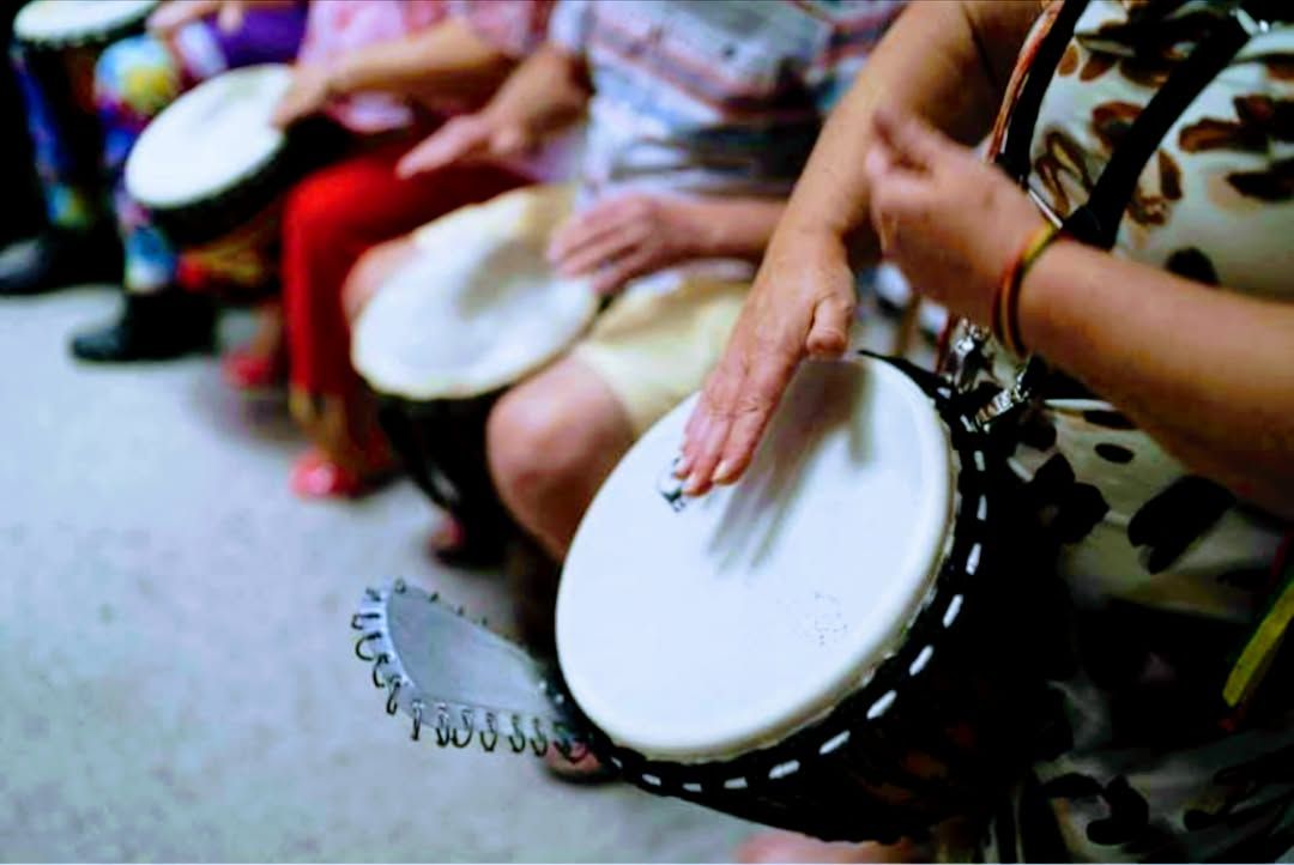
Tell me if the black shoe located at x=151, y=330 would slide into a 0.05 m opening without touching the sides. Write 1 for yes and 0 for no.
0
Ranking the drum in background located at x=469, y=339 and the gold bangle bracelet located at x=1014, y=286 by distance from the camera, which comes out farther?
The drum in background
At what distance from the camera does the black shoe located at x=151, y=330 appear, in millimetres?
2693 mm
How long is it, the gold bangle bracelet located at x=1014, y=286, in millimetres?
84 mm
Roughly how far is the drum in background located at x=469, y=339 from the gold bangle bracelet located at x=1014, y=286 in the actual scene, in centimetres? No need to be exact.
83 cm
